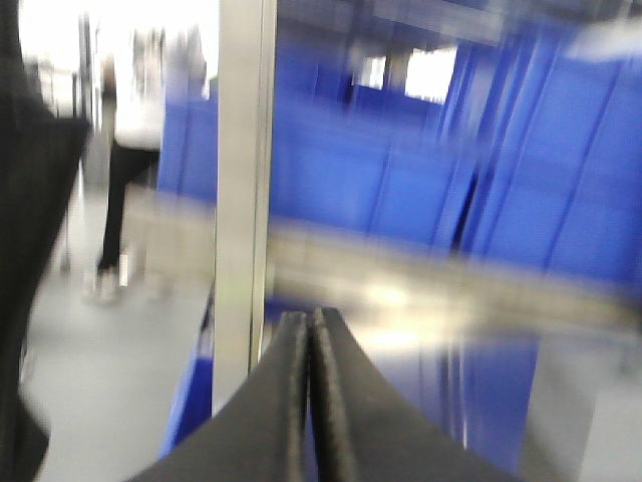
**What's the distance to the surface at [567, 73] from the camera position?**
68.9 centimetres.

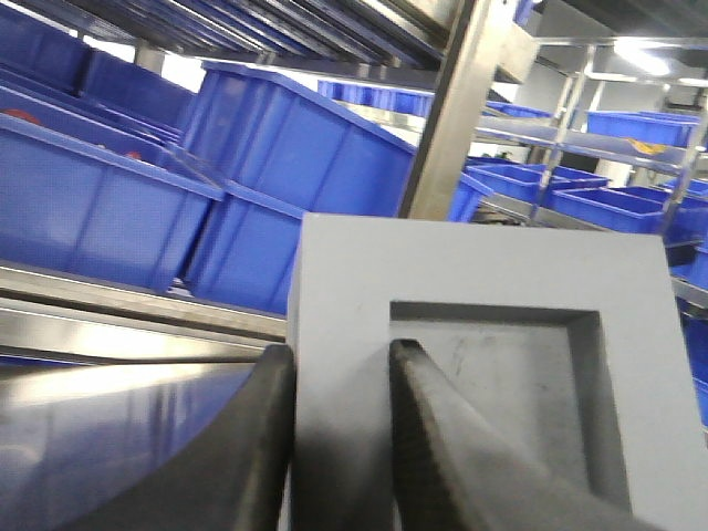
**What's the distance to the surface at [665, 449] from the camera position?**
11.7 centimetres.

